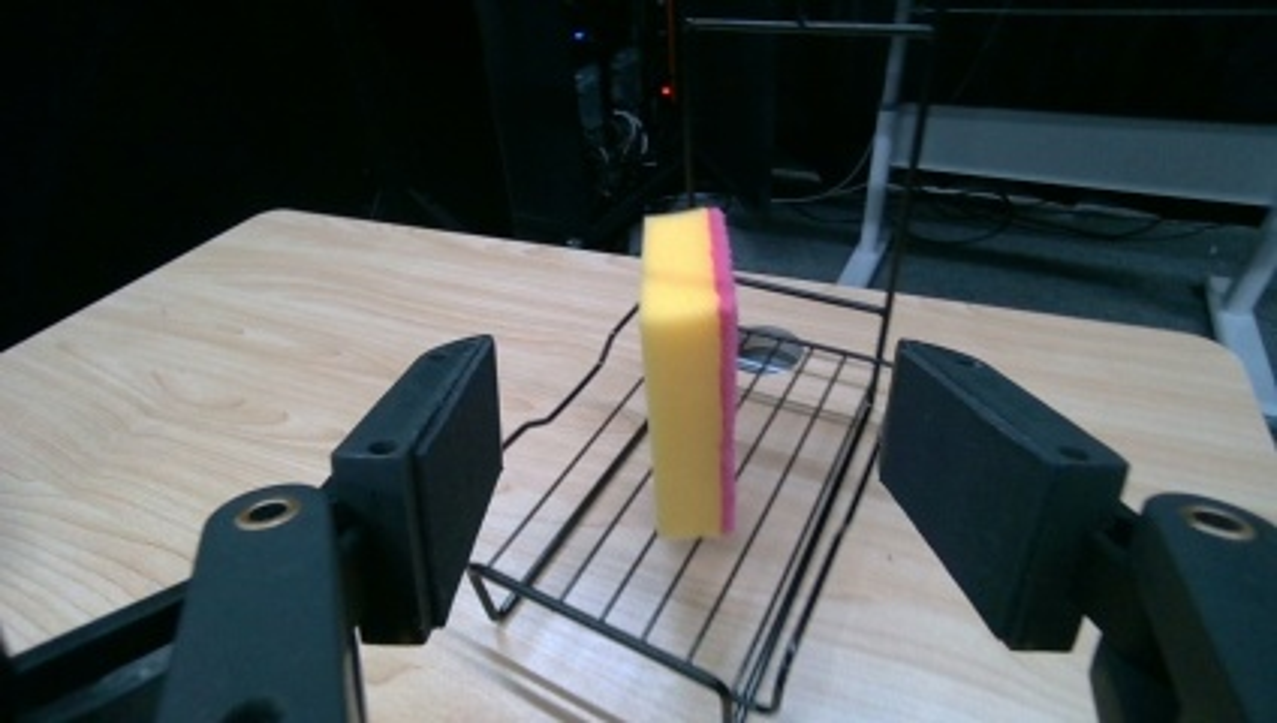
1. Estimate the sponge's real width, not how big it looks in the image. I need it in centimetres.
3
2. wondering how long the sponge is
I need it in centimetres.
12
